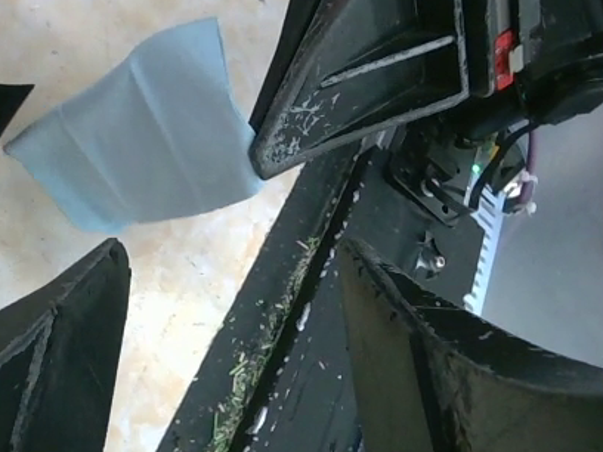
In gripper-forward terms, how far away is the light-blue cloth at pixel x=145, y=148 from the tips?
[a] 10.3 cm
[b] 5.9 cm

b

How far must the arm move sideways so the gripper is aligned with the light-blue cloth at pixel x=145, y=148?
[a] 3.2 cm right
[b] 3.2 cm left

b

